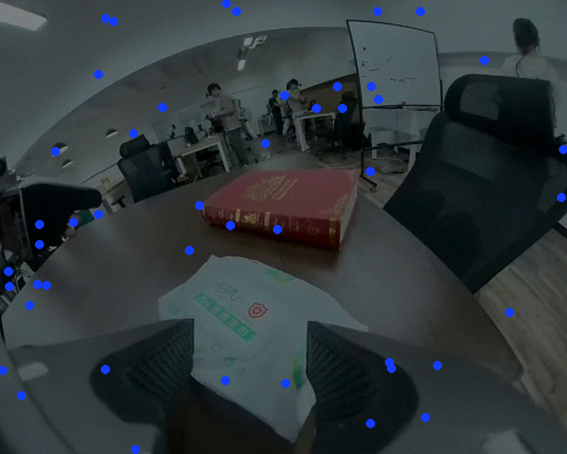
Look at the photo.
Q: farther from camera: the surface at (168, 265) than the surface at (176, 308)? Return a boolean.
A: true
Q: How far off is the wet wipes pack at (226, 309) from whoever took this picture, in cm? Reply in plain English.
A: 15.5 centimetres or so.
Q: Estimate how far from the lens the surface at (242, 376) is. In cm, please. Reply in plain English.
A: It's about 10.4 centimetres away.
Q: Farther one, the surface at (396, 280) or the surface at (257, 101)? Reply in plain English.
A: The surface at (257, 101), it's more distant.
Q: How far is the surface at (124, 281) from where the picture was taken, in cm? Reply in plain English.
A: Roughly 25.9 centimetres from the viewpoint.
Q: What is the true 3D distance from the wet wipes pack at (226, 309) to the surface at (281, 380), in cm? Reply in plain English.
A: Best guess: 7.9 centimetres.
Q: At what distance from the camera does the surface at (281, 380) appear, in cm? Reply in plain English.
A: I'd say 10.3 centimetres.
